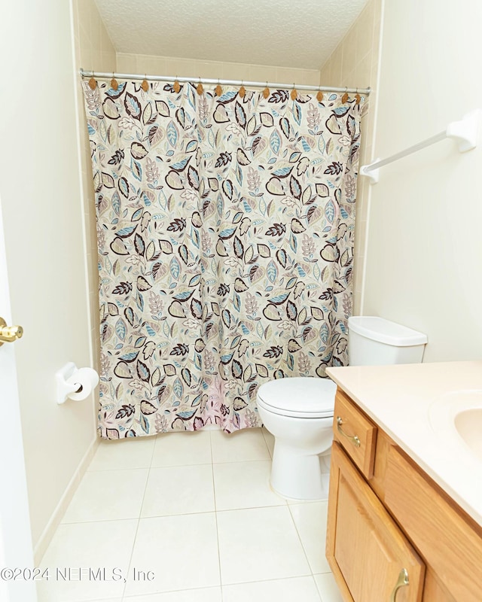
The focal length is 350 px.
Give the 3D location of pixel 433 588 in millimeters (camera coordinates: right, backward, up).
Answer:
(331, -606, -495)

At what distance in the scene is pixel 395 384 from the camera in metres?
0.90

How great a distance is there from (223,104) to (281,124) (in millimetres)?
307

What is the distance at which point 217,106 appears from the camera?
1763mm

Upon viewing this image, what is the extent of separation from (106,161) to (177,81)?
52 cm

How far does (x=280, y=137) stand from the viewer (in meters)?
1.80

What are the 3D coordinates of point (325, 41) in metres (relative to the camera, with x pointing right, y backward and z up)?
(0.52, -2.15, 1.58)

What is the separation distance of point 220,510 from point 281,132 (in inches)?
70.9

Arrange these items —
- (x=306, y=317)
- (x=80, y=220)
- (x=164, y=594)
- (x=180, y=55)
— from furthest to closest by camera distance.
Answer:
(x=180, y=55) > (x=306, y=317) > (x=80, y=220) > (x=164, y=594)

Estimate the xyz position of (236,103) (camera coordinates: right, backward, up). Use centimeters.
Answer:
(-2, -176, 99)

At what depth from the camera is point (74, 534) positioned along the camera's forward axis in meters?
1.37

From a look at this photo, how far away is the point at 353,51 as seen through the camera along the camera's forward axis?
1973 mm

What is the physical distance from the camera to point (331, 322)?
202cm

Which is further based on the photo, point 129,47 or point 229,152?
point 129,47

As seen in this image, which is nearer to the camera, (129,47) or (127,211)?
(127,211)

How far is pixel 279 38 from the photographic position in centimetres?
213

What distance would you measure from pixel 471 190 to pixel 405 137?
1.64 ft

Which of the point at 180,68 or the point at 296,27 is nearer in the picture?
the point at 296,27

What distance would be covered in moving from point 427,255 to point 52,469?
5.49 ft

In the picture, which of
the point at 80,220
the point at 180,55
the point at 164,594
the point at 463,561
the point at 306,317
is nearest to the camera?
the point at 463,561

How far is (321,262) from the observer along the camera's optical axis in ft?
6.29

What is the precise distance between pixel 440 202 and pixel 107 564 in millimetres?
1761

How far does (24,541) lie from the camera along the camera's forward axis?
2.63 ft
